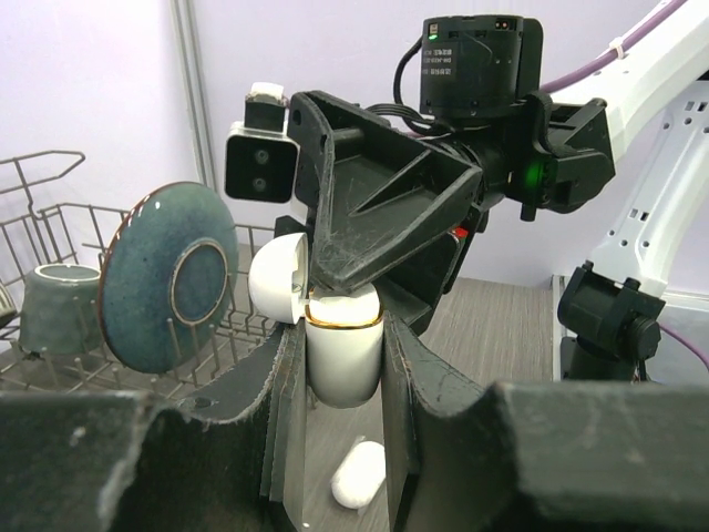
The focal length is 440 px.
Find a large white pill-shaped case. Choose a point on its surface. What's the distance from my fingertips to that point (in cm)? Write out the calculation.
Where the fingertips would meet: at (345, 321), depth ~ 14.9 cm
Large white pill-shaped case: at (343, 324), depth ~ 11.0 cm
Forward = object depth - fingertip depth = 11.0 - 14.9 = -3.9 cm
Right of the fingertips ~ 0.0 cm
Down from the fingertips ~ -0.4 cm
Straight-line distance = sqrt(forward**2 + right**2 + down**2) = sqrt((-3.9)**2 + 0.0**2 + (-0.4)**2) = 3.9 cm
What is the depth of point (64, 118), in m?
0.639
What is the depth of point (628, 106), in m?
0.297
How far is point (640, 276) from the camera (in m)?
0.401
